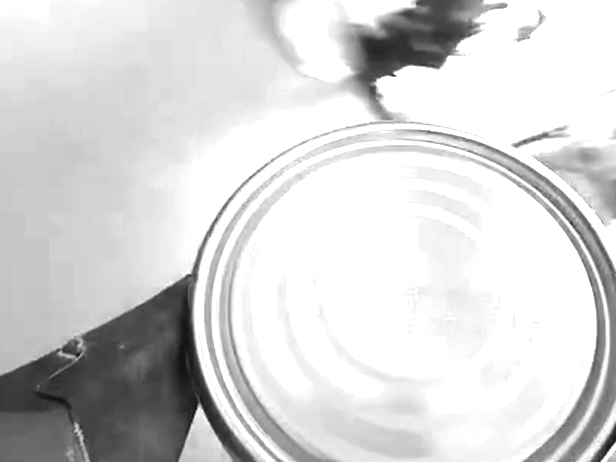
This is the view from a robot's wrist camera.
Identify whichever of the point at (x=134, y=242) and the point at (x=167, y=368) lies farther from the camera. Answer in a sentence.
Between the point at (x=134, y=242) and the point at (x=167, y=368), the object deeper in the scene is the point at (x=134, y=242).
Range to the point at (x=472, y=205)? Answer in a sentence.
Judging by eye, the point at (x=472, y=205) is 10.1cm from the camera.
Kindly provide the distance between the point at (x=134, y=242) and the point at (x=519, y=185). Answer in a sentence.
The segment joining the point at (x=134, y=242) and the point at (x=519, y=185) has a length of 22.4cm.
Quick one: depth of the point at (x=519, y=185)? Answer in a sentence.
In camera coordinates, the point at (x=519, y=185) has a depth of 10.2cm.
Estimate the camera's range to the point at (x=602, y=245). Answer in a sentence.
The depth of the point at (x=602, y=245) is 9.2cm.
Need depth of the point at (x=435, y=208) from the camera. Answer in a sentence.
The point at (x=435, y=208) sits 10.2cm from the camera.
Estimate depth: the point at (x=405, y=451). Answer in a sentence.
The distance from the camera to the point at (x=405, y=451) comes out to 8.0cm.
